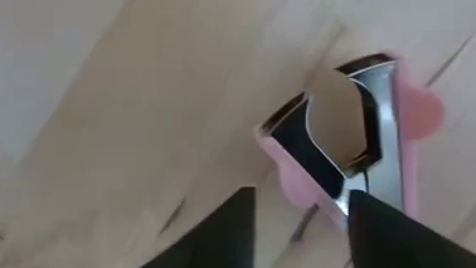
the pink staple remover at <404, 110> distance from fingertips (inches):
1.5
